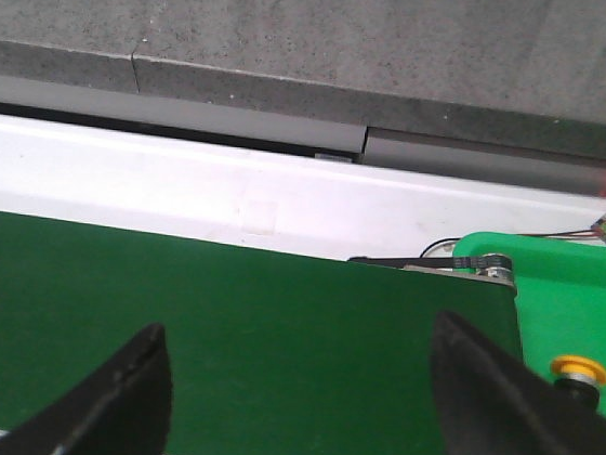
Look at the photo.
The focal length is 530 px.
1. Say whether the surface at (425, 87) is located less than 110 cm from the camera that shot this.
Yes
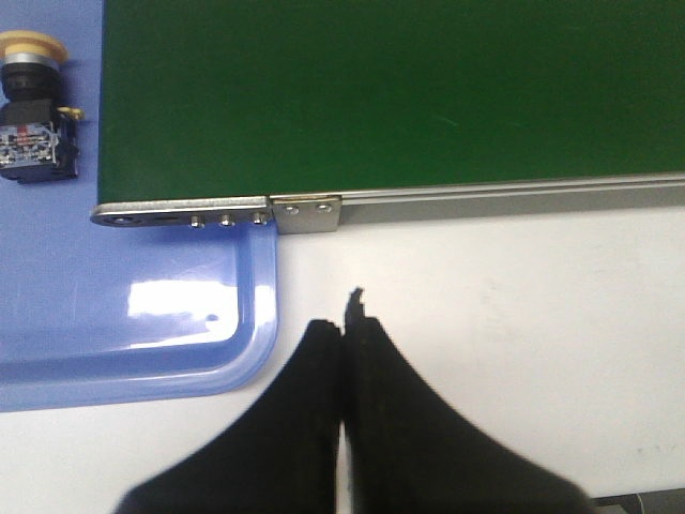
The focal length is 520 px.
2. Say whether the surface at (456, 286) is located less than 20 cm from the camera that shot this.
No
